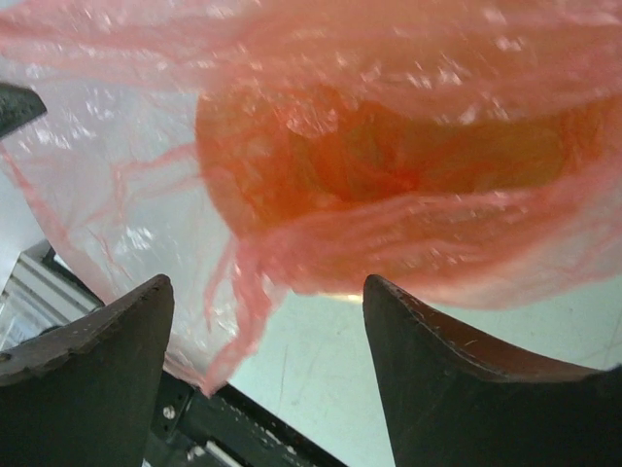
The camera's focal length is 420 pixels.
Question: Looking at this photo, what's the depth of the bag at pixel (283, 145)? Use centimeters. Round it.
Answer: 27 centimetres

Question: For the next grasp on the bag, shift left or shift right?
Answer: Right

